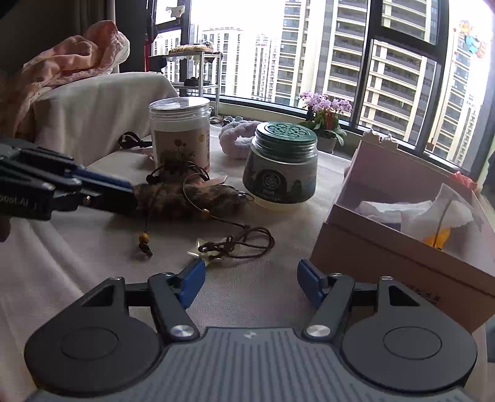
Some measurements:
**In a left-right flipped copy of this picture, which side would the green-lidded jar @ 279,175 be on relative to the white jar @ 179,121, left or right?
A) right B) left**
B)

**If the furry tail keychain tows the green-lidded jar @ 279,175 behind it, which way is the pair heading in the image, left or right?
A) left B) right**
A)

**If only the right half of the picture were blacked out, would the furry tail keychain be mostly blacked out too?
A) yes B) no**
B)

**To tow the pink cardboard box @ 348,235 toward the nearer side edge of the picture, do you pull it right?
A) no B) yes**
B)

